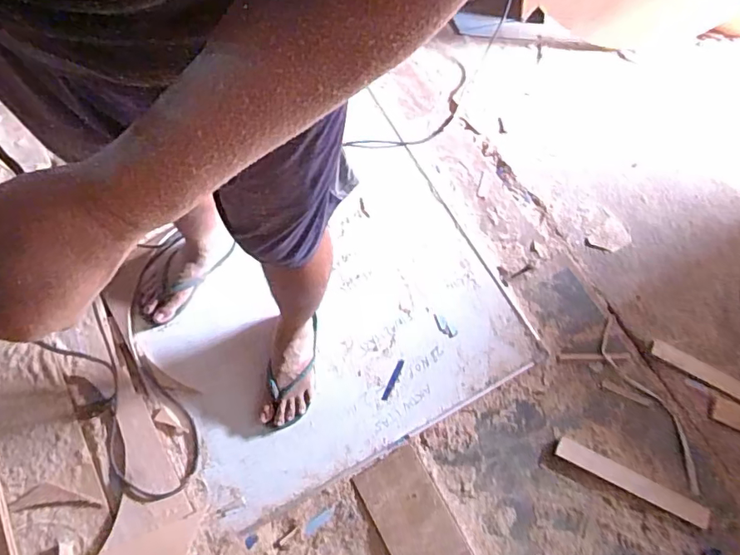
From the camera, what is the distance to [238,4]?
0.261 meters

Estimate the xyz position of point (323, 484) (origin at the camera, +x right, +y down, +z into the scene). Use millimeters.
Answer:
(-88, 397, 999)

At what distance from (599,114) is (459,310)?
31.59 inches

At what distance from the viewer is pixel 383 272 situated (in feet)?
3.918

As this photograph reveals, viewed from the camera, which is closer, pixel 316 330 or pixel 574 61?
pixel 316 330

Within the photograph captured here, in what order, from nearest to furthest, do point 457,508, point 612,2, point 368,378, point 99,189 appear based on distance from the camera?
point 99,189 → point 457,508 → point 368,378 → point 612,2

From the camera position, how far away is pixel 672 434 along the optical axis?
1037 millimetres

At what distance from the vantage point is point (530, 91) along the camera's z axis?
1.508 meters

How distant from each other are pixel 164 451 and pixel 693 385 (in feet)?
3.598

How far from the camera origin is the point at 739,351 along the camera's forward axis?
44.31 inches

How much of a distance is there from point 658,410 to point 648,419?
0.032m

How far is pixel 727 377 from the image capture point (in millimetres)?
1105

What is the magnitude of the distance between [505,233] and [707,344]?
49.9 cm

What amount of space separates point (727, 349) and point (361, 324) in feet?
2.619

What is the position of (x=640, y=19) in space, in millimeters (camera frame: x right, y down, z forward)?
(787, -750, 1515)

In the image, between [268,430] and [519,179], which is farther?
[519,179]

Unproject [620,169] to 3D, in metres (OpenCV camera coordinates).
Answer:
(0.673, -0.291, 1.399)

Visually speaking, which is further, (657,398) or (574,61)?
(574,61)

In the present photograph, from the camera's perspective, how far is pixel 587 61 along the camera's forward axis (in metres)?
1.548

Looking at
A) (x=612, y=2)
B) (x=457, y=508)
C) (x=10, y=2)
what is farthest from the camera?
(x=612, y=2)

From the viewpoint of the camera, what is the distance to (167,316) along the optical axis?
1.094m

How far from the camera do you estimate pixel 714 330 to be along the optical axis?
1.172 meters

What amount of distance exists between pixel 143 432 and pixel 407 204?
75.3 cm
